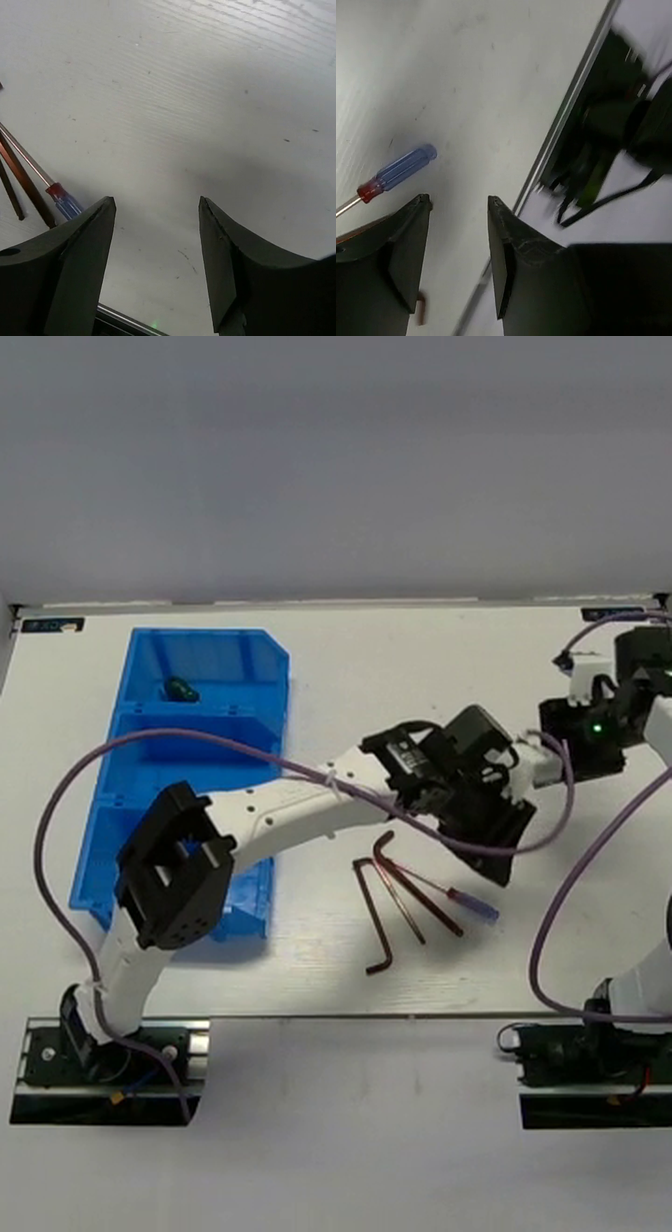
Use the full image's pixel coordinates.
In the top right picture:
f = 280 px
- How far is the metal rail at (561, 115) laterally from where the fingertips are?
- Right by 11.2 centimetres.
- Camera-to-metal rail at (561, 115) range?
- ~31.2 centimetres.
